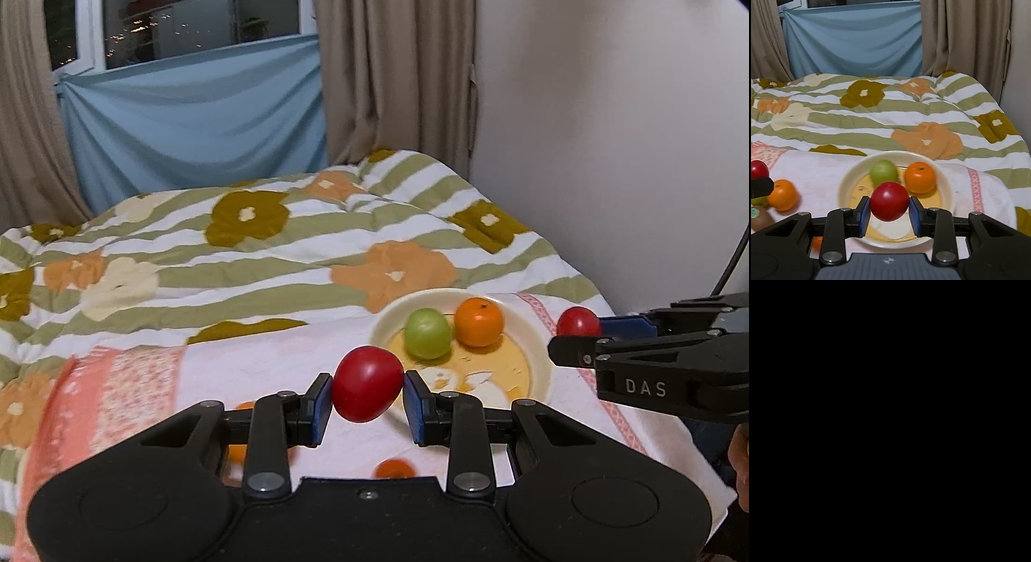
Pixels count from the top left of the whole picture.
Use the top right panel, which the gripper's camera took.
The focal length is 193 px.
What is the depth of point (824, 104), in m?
0.971
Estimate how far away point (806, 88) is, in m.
1.173
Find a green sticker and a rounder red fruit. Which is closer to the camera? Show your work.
Green sticker: pixel (752, 213), depth: about 26.6 cm
Rounder red fruit: pixel (890, 200), depth: about 13.1 cm
Depths: 13.1 < 26.6
Closer to the camera: rounder red fruit
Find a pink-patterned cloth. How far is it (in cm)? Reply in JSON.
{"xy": [823, 174], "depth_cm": 38.6}
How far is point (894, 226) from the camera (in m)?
0.291
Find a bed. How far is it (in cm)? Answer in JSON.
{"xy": [885, 120], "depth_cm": 84.2}
